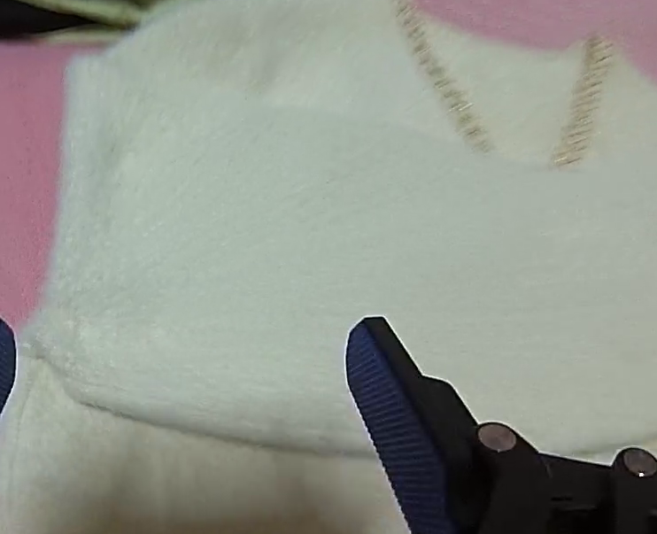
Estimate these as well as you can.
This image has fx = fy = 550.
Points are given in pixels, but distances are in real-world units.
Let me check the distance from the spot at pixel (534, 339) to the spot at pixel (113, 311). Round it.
0.23 m or so.
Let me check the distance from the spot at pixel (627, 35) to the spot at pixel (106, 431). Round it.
0.54 m or so.
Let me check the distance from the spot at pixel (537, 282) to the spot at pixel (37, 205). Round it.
0.30 m or so.
